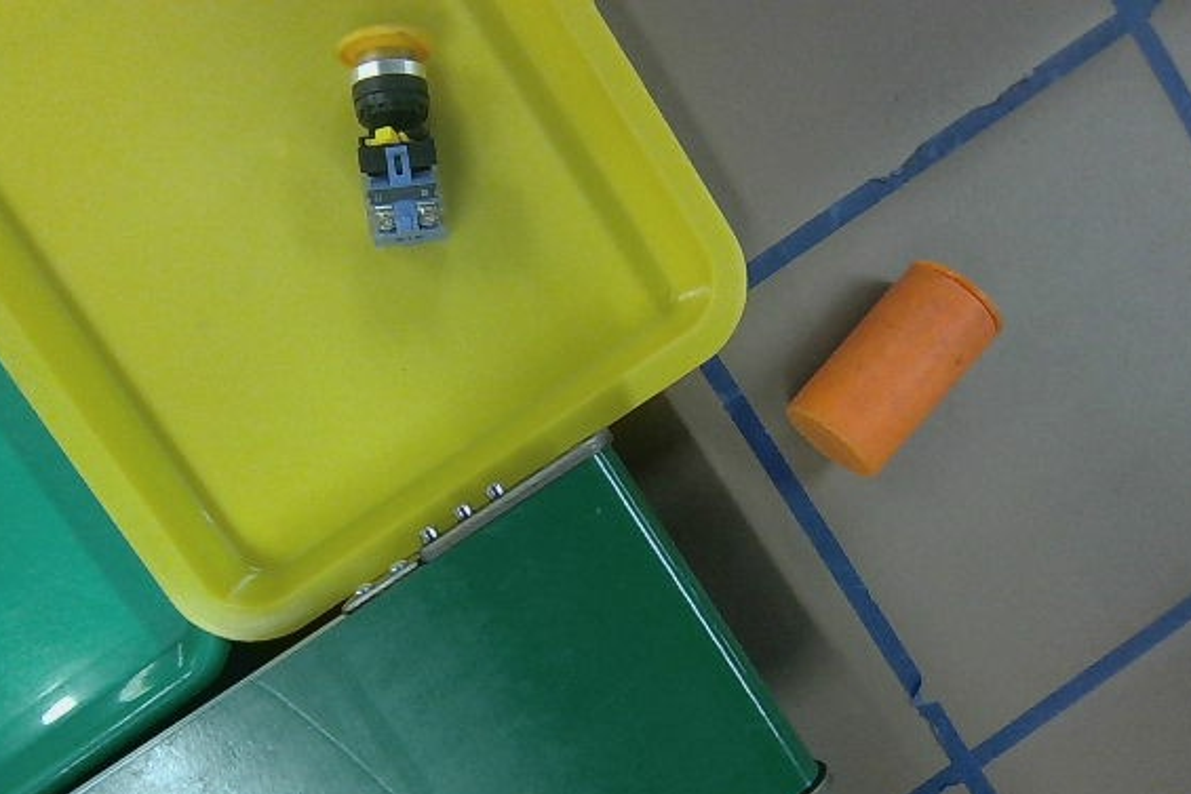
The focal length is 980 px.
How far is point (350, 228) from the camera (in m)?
0.404
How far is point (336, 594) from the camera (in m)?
0.386
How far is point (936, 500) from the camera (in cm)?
43.6
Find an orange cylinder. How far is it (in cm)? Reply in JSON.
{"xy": [920, 338], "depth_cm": 38.6}
